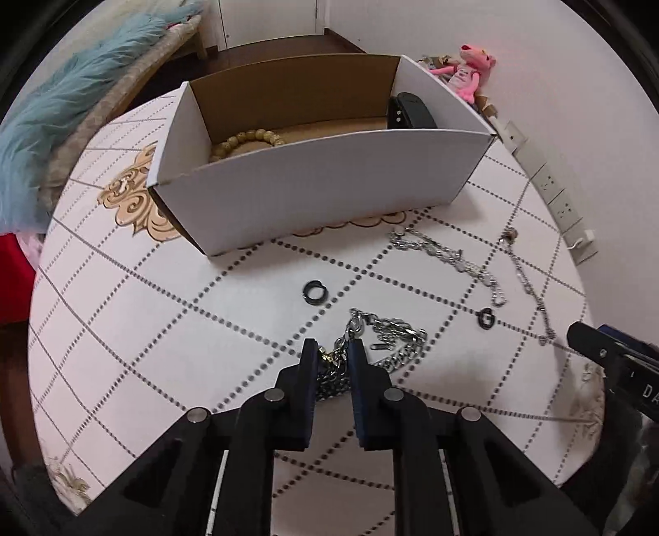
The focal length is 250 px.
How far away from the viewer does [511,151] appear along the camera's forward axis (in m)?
0.522

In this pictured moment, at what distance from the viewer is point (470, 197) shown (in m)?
0.173

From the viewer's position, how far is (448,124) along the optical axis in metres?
0.130

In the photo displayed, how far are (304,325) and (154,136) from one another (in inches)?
10.52

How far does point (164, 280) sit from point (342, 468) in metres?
0.153

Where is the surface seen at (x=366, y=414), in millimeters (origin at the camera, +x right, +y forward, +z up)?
(11, 73, -43)

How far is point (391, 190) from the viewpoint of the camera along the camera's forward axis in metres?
0.137

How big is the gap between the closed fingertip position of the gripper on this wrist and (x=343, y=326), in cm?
1.2

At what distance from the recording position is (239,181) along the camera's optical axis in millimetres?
97

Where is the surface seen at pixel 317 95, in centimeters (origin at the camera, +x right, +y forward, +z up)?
(-1.1, 16.8, 15.2)

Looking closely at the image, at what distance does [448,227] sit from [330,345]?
0.113 meters

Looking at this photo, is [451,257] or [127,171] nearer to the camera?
[451,257]

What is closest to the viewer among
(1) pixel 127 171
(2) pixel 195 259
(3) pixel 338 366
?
(3) pixel 338 366

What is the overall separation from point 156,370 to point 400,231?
176 mm

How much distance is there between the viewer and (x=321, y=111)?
0.605 feet

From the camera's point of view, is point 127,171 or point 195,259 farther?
point 127,171

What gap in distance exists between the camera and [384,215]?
0.528 ft

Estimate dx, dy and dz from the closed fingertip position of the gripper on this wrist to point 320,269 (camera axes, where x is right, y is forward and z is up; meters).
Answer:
(-0.006, 0.014, 0.041)

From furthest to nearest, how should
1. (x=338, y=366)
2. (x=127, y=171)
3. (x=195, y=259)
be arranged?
(x=127, y=171) → (x=195, y=259) → (x=338, y=366)

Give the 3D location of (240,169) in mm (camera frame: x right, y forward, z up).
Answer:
(-37, 91, 45)

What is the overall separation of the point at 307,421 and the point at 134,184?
0.241 meters

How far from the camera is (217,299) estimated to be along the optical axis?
0.136 meters

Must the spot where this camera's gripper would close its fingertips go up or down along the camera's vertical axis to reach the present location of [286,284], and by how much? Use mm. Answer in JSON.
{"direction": "up", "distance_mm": 32}

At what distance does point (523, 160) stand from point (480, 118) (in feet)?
2.139

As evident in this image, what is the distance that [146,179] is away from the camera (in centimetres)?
17.1

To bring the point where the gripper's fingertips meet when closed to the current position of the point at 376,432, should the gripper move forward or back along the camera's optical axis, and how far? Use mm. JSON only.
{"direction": "back", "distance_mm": 65}

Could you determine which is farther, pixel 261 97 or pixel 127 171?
pixel 127 171
